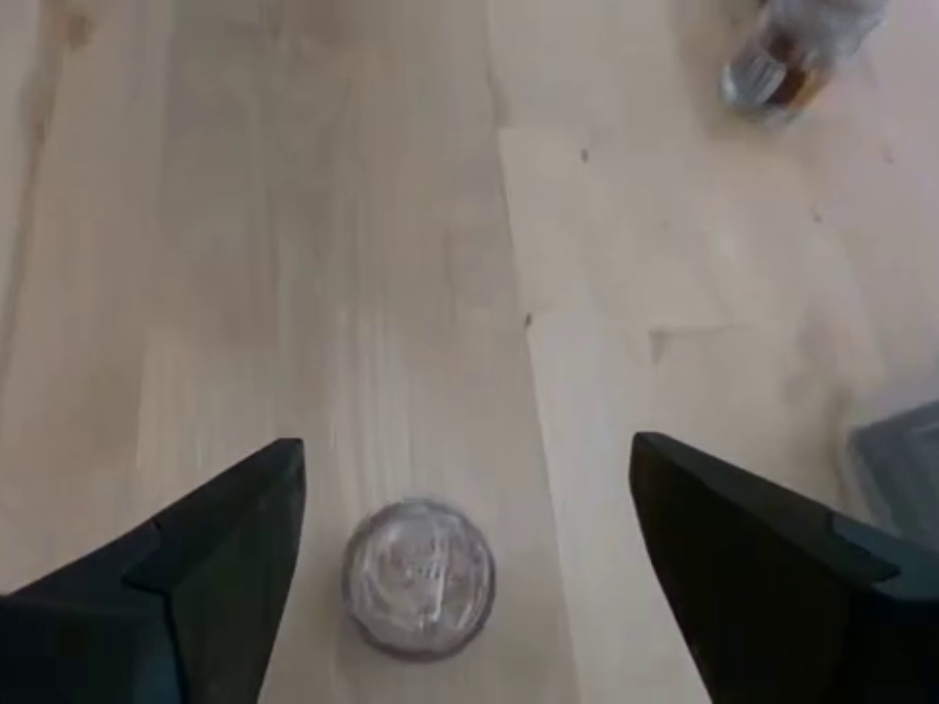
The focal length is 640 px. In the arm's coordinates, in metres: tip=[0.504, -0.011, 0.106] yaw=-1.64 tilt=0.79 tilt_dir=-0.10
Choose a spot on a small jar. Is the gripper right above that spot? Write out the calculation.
Small jar: at (812, 32)
Where the gripper would land: (441, 517)
Gap right in the picture ≈ 0.154 m
Gap up in the picture ≈ 0.192 m
Picture right, in the arm's axes = (cos(yaw), sin(yaw)) = (cos(-1.64), sin(-1.64)) = (-0.069, -0.998)
Picture up, in the arm's axes = (-sin(yaw), cos(yaw)) = (0.998, -0.069)
Move = gap right × picture right + gap up × picture up = 0.154 × (-0.069, -0.998) + 0.192 × (0.998, -0.069) = (0.181, -0.167) m
Goal = tip + move = (0.504, -0.011) + (0.181, -0.167) = (0.685, -0.178) m
Distance to move = √(0.181² + (-0.167)²) = 0.246 m
Lined up (within 0.02 m)? 0.246 ≥ 0.02, so no
